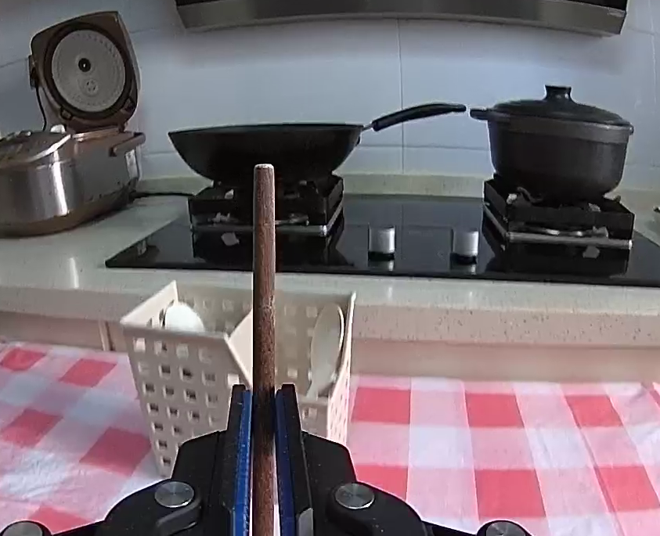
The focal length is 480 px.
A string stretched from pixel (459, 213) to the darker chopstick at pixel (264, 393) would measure seventy-four centimetres.
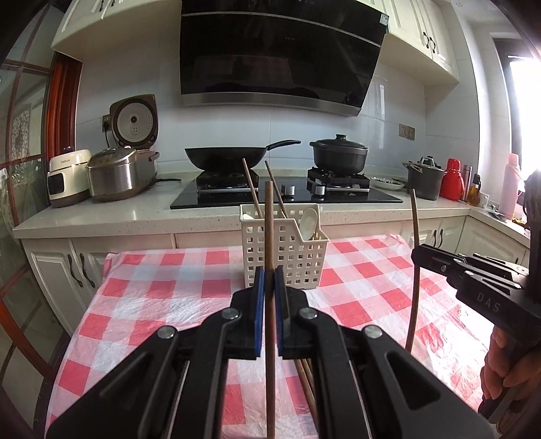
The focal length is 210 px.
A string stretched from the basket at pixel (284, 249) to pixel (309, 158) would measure eighty-eight centimetres.
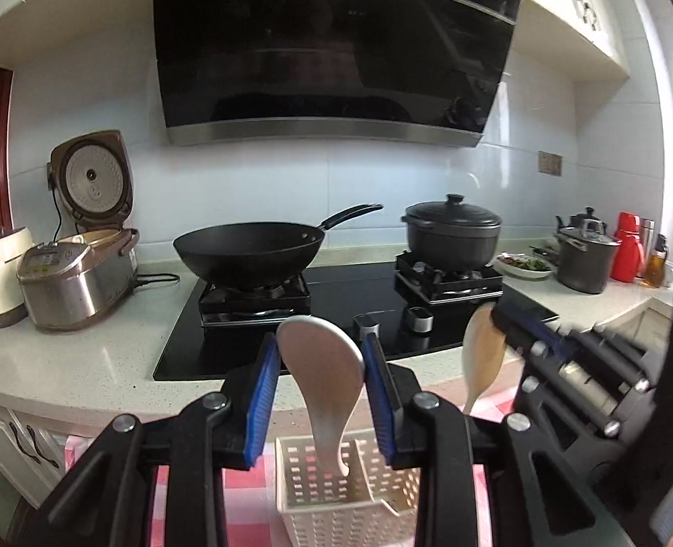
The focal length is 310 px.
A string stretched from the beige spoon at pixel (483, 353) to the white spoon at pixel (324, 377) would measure fourteen centimetres.
